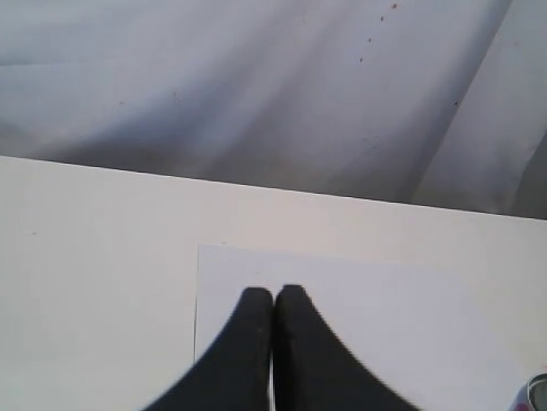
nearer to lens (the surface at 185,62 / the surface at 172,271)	The surface at 172,271
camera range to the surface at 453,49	84 centimetres
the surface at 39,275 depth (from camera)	53 centimetres
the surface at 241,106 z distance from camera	90 centimetres
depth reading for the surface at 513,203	95 centimetres
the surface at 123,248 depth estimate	59 centimetres
